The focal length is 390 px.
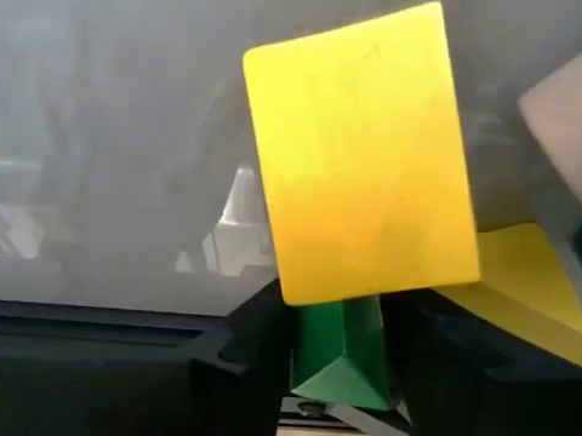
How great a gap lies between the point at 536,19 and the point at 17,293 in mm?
162

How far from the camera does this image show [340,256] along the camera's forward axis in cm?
6.5

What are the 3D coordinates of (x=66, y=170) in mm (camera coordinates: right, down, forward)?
(-52, -11, 89)

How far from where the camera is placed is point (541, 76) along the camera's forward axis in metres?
0.069

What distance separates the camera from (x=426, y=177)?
0.060 meters

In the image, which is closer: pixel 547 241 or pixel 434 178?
pixel 434 178

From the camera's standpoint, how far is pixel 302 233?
6.5 centimetres

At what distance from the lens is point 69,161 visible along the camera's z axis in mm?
87

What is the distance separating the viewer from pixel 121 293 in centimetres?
13.2

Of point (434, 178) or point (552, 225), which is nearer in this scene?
point (434, 178)

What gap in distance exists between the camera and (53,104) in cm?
7.6

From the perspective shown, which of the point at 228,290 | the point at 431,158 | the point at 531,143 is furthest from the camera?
the point at 228,290

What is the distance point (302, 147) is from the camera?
0.062m

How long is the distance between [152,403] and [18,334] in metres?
0.123

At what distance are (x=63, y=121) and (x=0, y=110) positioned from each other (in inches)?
0.47

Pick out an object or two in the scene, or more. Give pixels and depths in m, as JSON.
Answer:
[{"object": "green block", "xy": [341, 345], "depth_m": 0.074}]

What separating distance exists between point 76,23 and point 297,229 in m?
0.049

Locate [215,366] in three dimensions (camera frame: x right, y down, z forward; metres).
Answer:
(-0.008, 0.015, 0.039)
